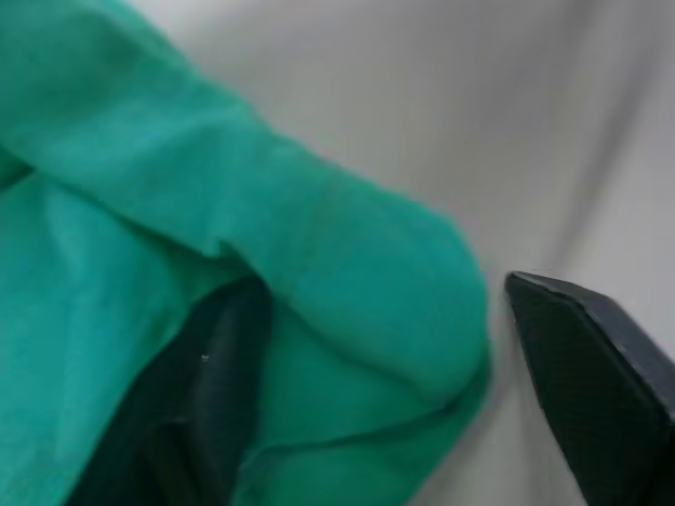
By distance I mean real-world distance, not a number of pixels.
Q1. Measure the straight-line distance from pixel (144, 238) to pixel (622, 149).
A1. Somewhere around 12 centimeters.

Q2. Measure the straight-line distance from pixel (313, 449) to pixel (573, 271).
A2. Somewhere around 7 centimeters.

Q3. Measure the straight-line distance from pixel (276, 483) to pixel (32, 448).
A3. Somewhere around 5 centimeters.

